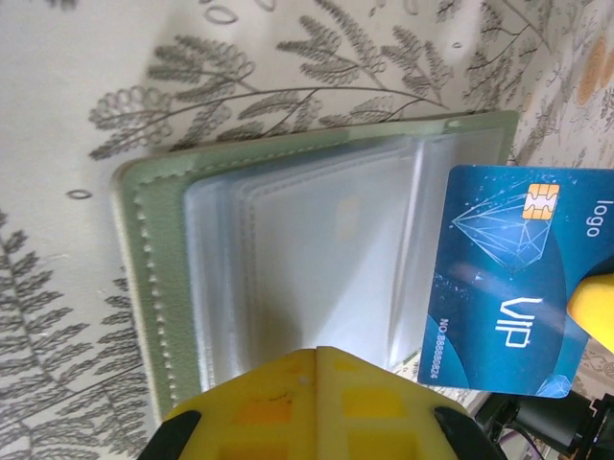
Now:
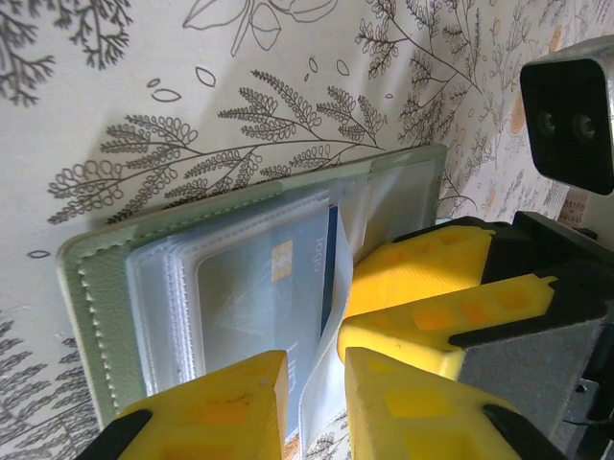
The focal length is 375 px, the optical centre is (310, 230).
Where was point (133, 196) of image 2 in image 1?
[183, 135]
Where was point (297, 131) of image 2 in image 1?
[360, 76]
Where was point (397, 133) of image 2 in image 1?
[462, 91]
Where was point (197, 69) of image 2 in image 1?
out of view
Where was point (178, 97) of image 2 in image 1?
[234, 19]
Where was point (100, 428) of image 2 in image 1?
[144, 401]
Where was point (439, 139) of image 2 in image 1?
[505, 103]
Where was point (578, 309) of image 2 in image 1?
out of view
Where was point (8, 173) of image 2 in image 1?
[44, 92]
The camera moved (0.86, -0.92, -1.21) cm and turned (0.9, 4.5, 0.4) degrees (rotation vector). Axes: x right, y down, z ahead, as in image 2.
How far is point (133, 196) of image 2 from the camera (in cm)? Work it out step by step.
Match in image 1: (183, 135)
Lens distortion: small
Without the rotation = (183, 135) rotated by (-0.9, -4.5, -0.4) degrees = (149, 139)
Parallax in y = 139 - 196 = -57 px
Pixels from centre = 139 - 230 = -91 px
Depth = (focal length * move down - pixels from centre * move ahead) / parallax = (375 * (-0.92) - (-91) * (-1.21)) / (-57) = (-345 - 110.11) / (-57) = -455.11 / (-57) = 8.0 cm
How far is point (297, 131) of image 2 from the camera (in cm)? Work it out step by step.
Match in image 1: (360, 76)
Lens distortion: small
Without the rotation = (360, 76) rotated by (-0.9, -4.5, -0.4) degrees = (329, 84)
Parallax in y = 84 - 131 = -47 px
Pixels from centre = 84 - 230 = -146 px
Depth = (focal length * move down - pixels from centre * move ahead) / parallax = (375 * (-0.92) - (-146) * (-1.21)) / (-47) = (-345 - 176.66) / (-47) = -521.66 / (-47) = 11.1 cm
